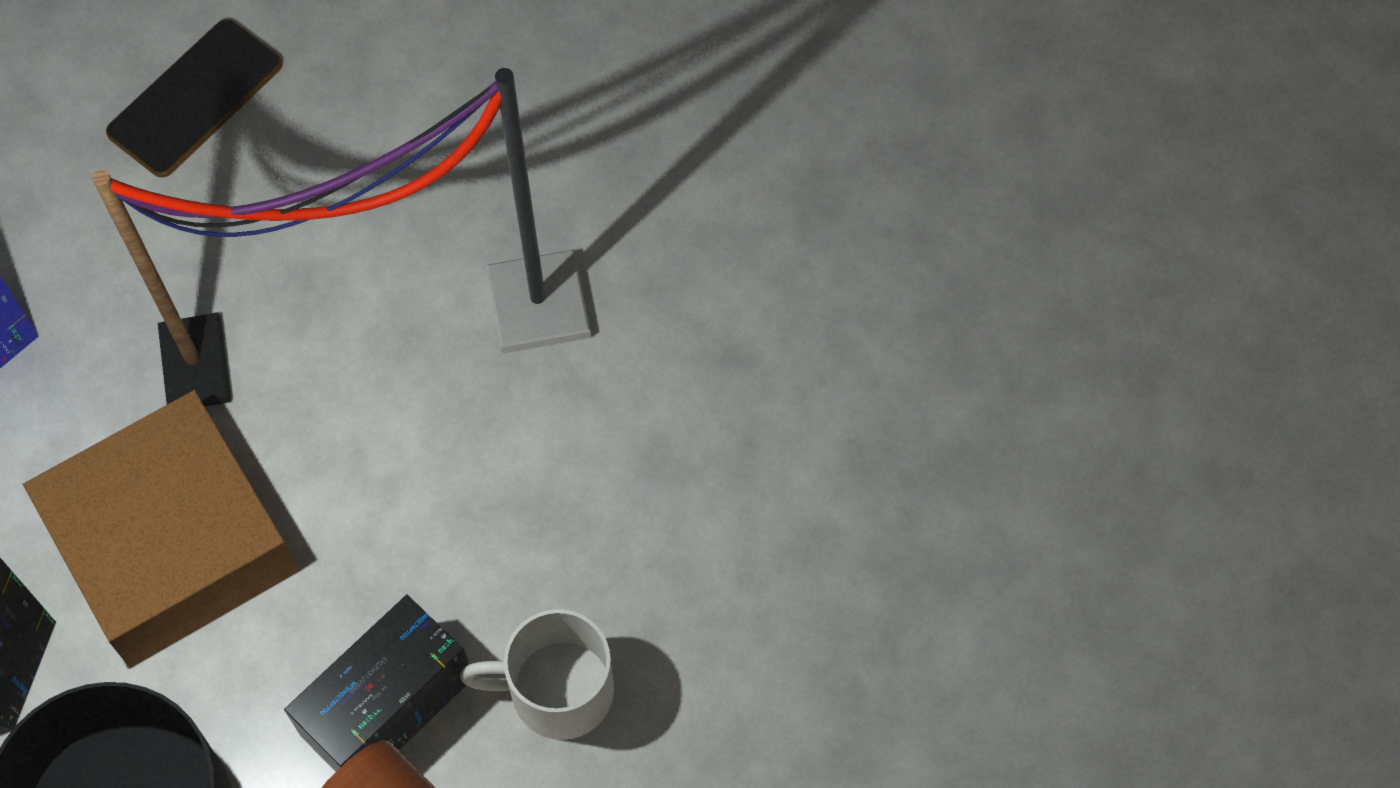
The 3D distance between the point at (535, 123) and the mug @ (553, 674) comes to 0.51 m.
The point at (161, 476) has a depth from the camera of 1.76 m.
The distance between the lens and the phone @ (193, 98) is 1.97 m.
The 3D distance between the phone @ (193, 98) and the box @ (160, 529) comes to 0.44 m.
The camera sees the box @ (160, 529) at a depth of 1.74 m.
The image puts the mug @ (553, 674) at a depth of 1.76 m.
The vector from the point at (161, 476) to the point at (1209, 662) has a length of 0.85 m.
